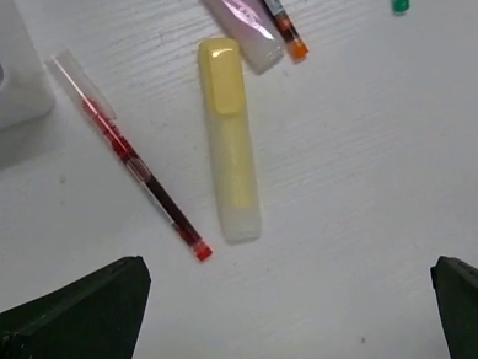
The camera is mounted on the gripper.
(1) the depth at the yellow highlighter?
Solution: 27.7 cm
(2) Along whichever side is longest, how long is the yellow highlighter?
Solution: 12.0 cm
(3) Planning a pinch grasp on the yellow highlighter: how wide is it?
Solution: 2.3 cm
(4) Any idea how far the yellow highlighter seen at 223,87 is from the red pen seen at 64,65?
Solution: 9.0 cm
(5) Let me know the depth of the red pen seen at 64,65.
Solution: 27.0 cm
